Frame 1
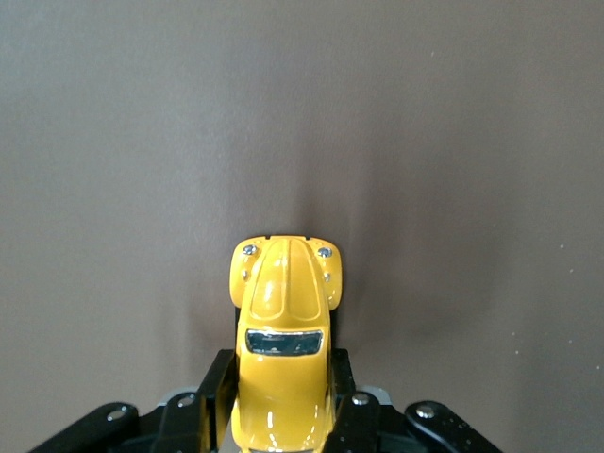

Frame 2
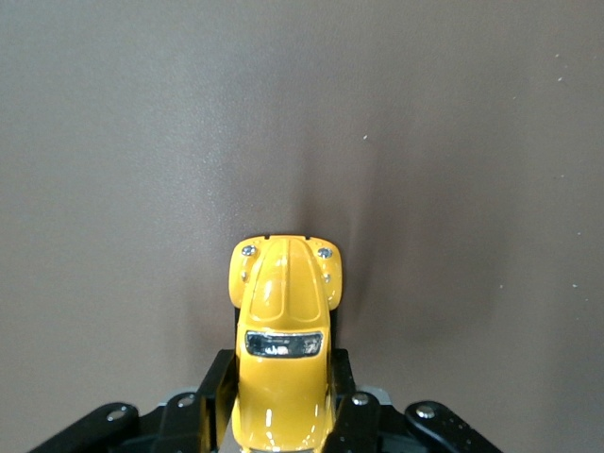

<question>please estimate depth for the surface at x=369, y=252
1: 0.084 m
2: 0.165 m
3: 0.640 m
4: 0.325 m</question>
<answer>2</answer>
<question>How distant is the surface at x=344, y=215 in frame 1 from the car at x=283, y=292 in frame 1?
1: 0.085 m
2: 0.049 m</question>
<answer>2</answer>
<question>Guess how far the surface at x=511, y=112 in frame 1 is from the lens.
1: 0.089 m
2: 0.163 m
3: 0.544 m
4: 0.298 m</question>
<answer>2</answer>
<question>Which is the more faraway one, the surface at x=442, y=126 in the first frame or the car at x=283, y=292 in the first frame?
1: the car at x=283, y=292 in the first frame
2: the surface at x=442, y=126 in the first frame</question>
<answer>2</answer>
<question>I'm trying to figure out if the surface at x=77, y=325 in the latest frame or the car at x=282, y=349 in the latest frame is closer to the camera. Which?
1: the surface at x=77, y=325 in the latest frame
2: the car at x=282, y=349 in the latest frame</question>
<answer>2</answer>
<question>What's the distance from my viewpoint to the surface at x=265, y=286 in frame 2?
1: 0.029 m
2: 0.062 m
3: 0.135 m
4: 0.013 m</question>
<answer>3</answer>
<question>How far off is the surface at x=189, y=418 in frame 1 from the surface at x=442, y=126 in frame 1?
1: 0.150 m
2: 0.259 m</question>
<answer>1</answer>
